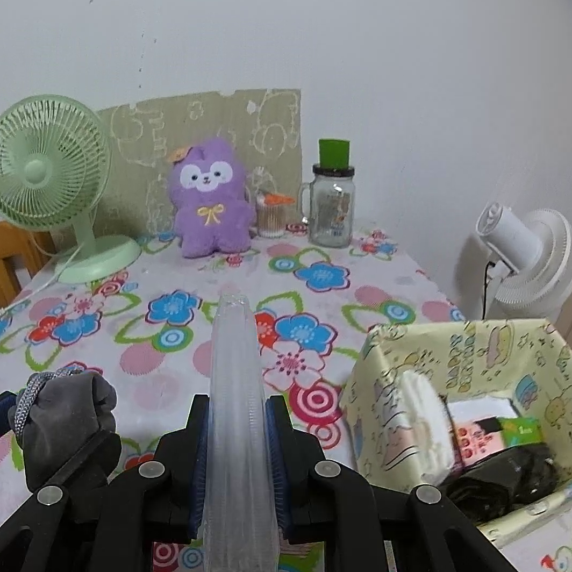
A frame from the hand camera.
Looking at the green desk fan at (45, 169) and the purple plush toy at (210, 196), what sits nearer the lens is the green desk fan.
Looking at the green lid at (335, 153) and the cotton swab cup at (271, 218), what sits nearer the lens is the green lid.
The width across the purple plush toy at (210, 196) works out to 13 cm.
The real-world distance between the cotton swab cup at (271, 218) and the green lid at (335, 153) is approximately 17 cm.
